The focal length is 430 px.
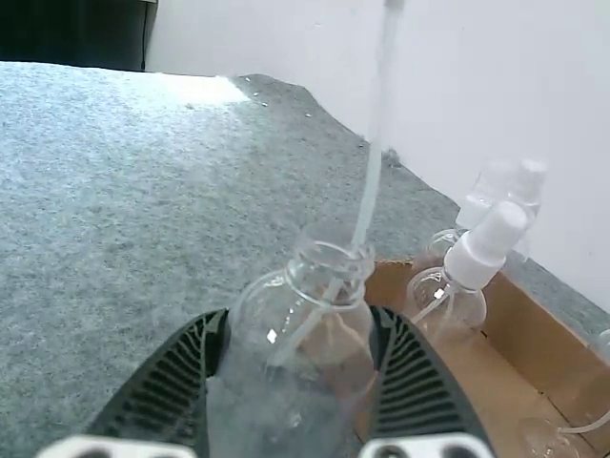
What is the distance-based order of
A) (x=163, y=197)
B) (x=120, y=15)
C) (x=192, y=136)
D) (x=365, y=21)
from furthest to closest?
(x=120, y=15), (x=365, y=21), (x=192, y=136), (x=163, y=197)

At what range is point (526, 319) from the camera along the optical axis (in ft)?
0.999

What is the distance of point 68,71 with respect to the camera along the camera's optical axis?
0.503 meters

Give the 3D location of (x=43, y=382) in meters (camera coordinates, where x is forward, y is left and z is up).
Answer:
(0.215, 0.135, -0.076)

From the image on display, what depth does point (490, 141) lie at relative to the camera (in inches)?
19.37

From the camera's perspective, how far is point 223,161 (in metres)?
0.447

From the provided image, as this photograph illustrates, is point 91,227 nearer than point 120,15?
Yes

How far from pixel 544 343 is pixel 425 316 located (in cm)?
13.7

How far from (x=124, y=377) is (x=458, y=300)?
7.00 inches

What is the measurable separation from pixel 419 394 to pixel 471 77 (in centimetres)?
48.7

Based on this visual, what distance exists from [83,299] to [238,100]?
400 mm

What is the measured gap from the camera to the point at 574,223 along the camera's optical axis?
43.8 centimetres

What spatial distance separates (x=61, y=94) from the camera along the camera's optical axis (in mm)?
456

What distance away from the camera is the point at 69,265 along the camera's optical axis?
0.279 metres

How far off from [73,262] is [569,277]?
0.453m

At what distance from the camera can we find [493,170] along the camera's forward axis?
495 millimetres

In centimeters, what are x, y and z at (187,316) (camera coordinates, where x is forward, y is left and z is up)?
(27.5, 8.1, -5.5)

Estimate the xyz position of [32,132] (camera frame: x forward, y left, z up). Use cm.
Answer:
(38.5, 25.2, 8.7)

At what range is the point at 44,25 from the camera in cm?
97.4

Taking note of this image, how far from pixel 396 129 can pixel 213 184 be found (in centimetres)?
28.9

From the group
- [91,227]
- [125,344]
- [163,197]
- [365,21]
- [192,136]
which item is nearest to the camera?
[125,344]

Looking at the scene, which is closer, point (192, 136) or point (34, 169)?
point (34, 169)
